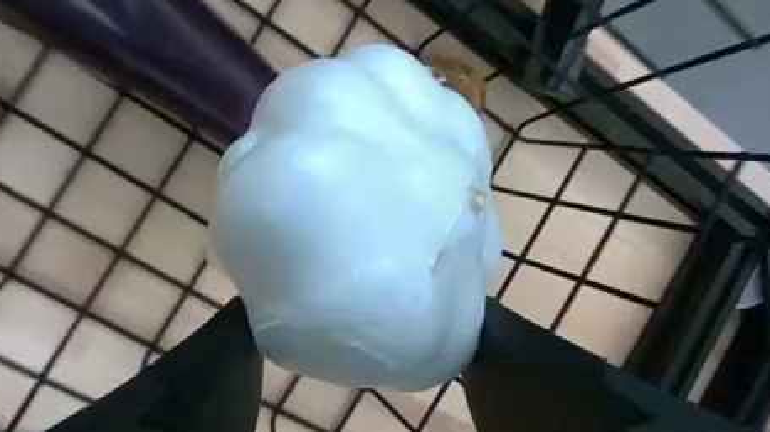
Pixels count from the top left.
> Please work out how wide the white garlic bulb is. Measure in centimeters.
4.6 cm.
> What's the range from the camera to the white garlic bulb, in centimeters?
7.9 cm.
